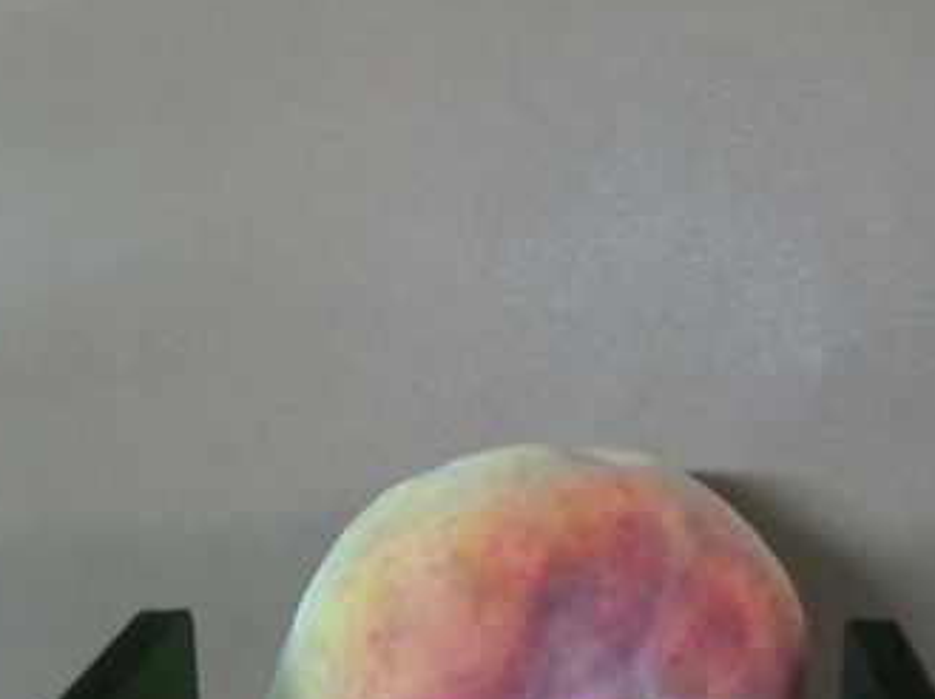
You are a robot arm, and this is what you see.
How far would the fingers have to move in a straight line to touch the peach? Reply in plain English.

I estimate 1.4in.

